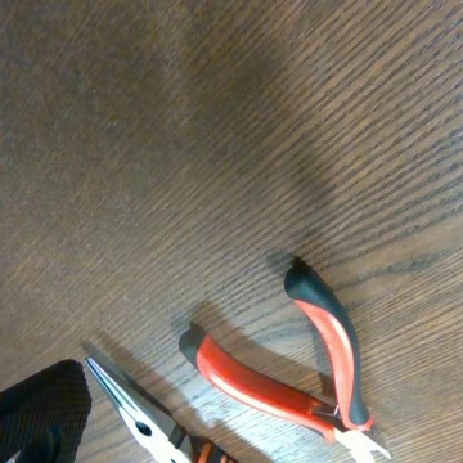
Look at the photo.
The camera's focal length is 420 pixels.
is the pliers at (245, 385) right of your jaws? Yes or no?
=> No.
In the direction the gripper is pointing, would moving 34 millimeters take the fingertips beyond the pliers at (245, 385)? Yes or no?
=> No.
